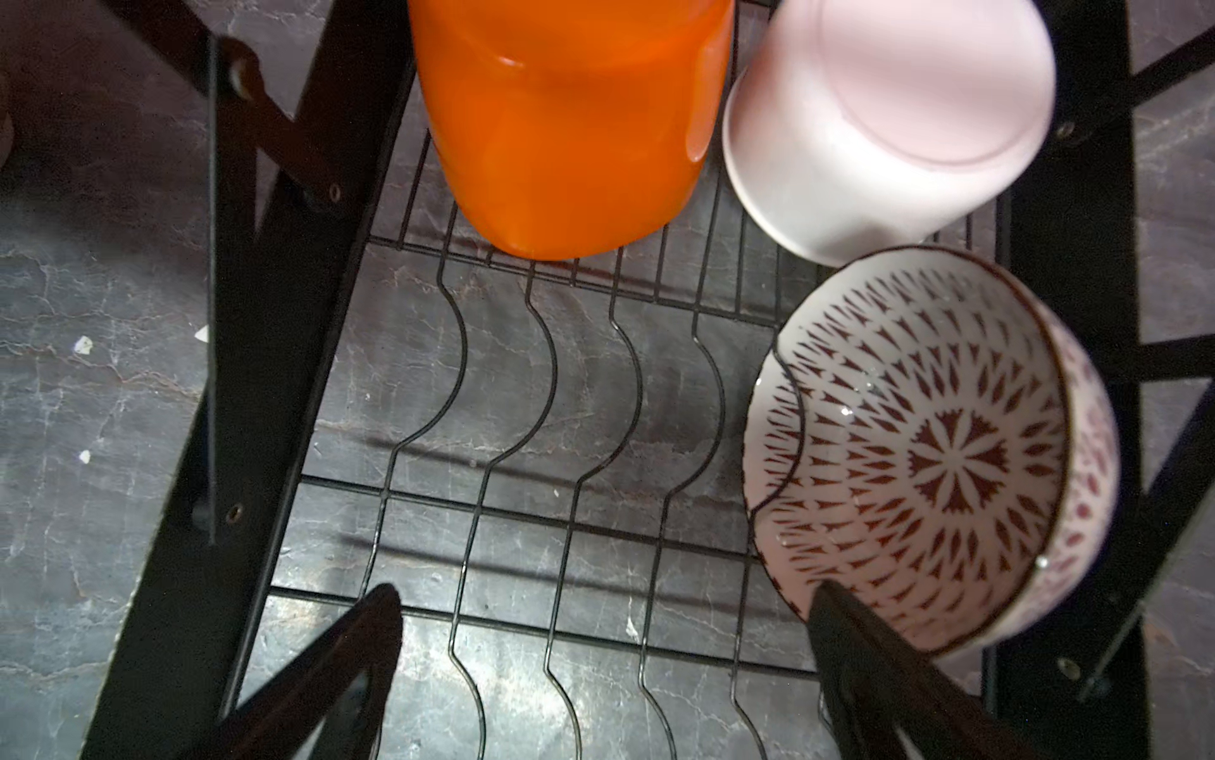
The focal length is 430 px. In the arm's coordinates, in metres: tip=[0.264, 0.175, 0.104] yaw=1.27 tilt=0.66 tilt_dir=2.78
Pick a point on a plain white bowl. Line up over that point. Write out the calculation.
Plain white bowl: pixel (887, 118)
Spot straight below the gripper: (585, 537)
Offset right in the image ≈ 0.097 m
Offset up in the image ≈ 0.134 m
Image right, in the arm's axes = (cos(yaw), sin(yaw)) = (cos(1.27), sin(1.27)) = (0.296, 0.955)
Image up, in the arm's axes = (-sin(yaw), cos(yaw)) = (-0.955, 0.296)
Move = offset right · image right + offset up · image up = 0.097 · (0.296, 0.955) + 0.134 · (-0.955, 0.296) = (-0.099, 0.132) m
Goal = tip + move = (0.264, 0.175) + (-0.099, 0.132) = (0.165, 0.307) m
Length of the move = √((-0.099)² + 0.132²) = 0.165 m
Lined up before the move (within 0.02 m)? 0.165 ≥ 0.02, so no
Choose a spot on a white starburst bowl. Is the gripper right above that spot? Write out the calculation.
White starburst bowl: pixel (922, 460)
Spot straight below the gripper: (585, 537)
Offset right in the image ≈ 0.124 m
Offset up in the image ≈ 0.030 m
Image right, in the arm's axes = (cos(yaw), sin(yaw)) = (cos(1.27), sin(1.27)) = (0.296, 0.955)
Image up, in the arm's axes = (-sin(yaw), cos(yaw)) = (-0.955, 0.296)
Move = offset right · image right + offset up · image up = 0.124 · (0.296, 0.955) + 0.030 · (-0.955, 0.296) = (0.008, 0.127) m
Goal = tip + move = (0.264, 0.175) + (0.008, 0.127) = (0.272, 0.302) m
Length of the move = √(0.008² + 0.127²) = 0.127 m
Lined up (within 0.02 m)? 0.127 ≥ 0.02, so no
